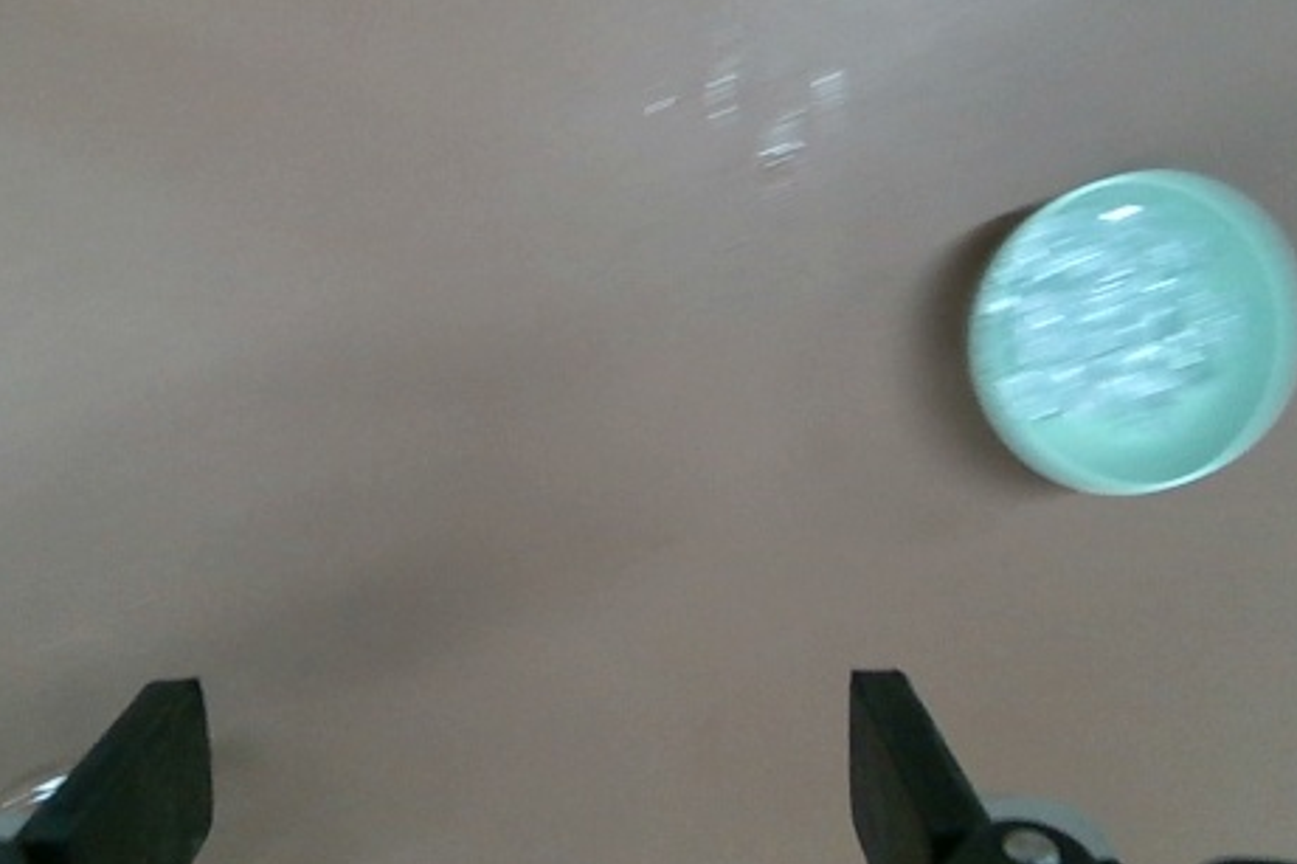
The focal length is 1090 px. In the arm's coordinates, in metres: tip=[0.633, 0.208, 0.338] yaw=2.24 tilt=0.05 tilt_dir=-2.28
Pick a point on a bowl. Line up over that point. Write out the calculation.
Bowl: pixel (1138, 336)
Spot straight below the gripper: (580, 377)
Gap right in the image: about 0.249 m
Gap up in the image: about 0.017 m
Image right, in the arm's axes = (cos(yaw), sin(yaw)) = (cos(2.24), sin(2.24)) = (-0.620, 0.784)
Image up, in the arm's axes = (-sin(yaw), cos(yaw)) = (-0.784, -0.620)
Move = gap right * image right + gap up * image up = 0.249 * (-0.620, 0.784) + 0.017 * (-0.784, -0.620) = (-0.168, 0.185) m
Target = tip + move = (0.633, 0.208) + (-0.168, 0.185) = (0.465, 0.393) m
Distance to move = sqrt((-0.168)^2 + 0.185^2) = 0.250 m
Lined up before moving (within 0.02 m)? 0.250 >= 0.02, so no
